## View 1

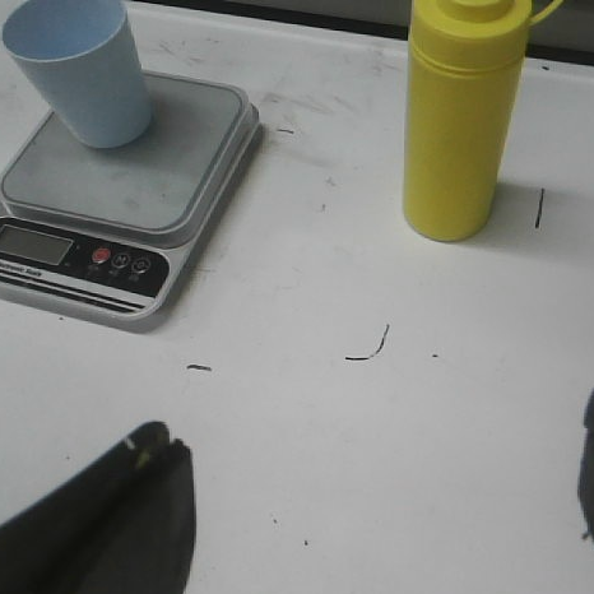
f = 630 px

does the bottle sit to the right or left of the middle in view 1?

right

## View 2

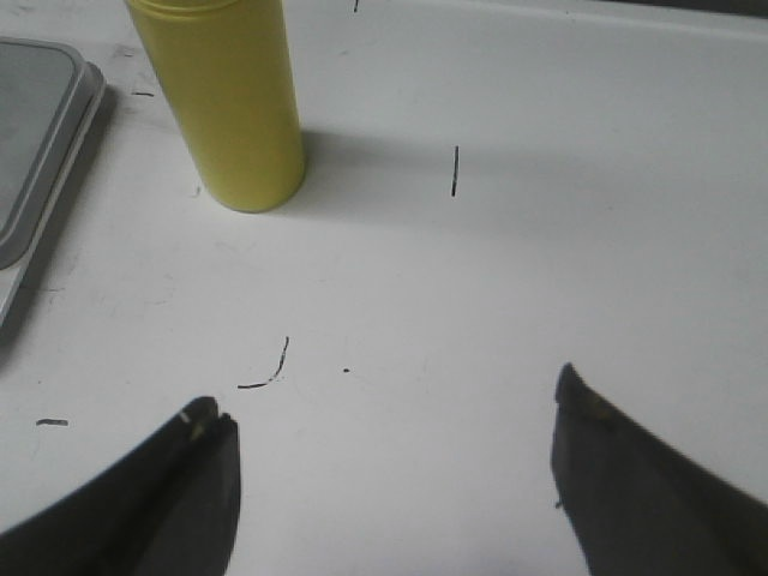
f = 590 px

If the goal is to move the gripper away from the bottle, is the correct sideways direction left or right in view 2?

right

